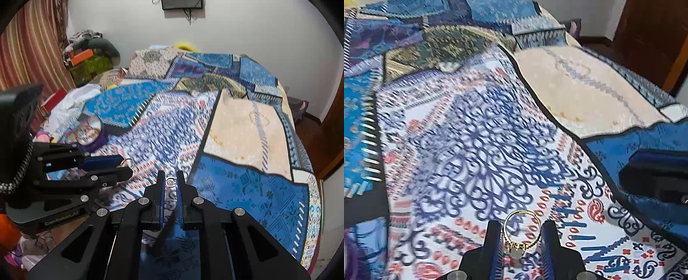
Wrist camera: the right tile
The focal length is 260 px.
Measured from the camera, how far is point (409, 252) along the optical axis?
119mm

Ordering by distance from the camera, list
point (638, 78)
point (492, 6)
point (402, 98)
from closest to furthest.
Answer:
point (402, 98) → point (638, 78) → point (492, 6)

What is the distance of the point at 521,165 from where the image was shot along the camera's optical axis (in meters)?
0.171

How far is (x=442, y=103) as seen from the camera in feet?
0.793

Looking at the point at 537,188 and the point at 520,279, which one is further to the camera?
the point at 537,188

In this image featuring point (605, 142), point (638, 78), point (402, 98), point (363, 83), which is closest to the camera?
point (605, 142)

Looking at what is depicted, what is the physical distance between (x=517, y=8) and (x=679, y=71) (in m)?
0.873

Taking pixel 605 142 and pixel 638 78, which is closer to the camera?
pixel 605 142

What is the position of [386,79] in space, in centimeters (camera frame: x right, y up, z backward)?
(-19.0, 9.4, -33.7)

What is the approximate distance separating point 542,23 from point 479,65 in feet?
1.403

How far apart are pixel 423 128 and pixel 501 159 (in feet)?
0.317

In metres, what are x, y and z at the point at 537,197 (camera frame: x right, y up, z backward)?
(0.013, -0.036, -0.156)

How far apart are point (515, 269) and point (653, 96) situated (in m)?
0.316

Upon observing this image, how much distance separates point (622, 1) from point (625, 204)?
7.358ft

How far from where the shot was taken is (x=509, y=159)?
0.172 metres

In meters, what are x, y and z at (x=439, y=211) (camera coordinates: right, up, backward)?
(-0.045, -0.040, -0.138)

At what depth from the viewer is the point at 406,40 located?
411 millimetres

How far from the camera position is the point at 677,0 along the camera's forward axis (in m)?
1.345

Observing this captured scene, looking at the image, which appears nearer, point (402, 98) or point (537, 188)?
point (537, 188)

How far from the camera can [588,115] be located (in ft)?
0.805

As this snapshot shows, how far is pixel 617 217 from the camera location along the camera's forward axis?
0.151 meters

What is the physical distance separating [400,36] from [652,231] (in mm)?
620

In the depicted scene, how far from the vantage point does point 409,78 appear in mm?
284
